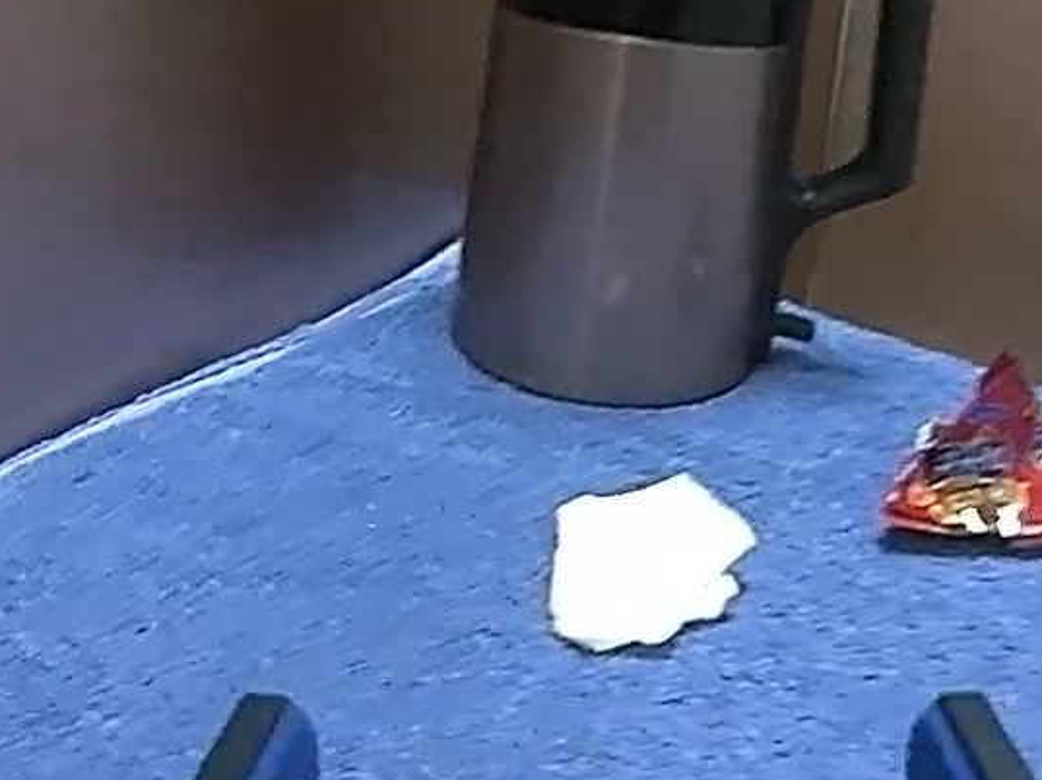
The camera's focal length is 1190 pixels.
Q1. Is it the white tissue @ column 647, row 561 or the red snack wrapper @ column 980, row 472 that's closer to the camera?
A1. white tissue

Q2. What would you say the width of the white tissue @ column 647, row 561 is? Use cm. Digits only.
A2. 7.1

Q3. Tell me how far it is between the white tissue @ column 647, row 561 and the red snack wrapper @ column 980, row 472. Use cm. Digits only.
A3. 14.9

